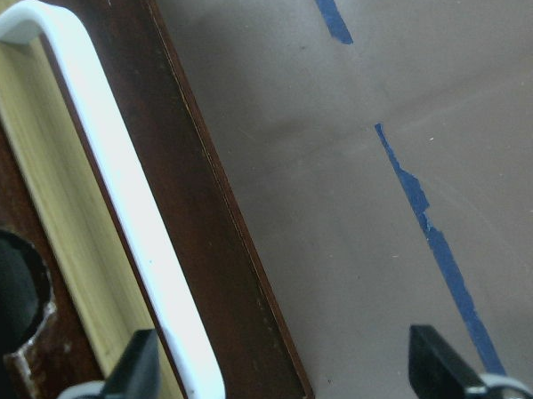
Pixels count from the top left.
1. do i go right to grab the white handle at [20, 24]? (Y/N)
N
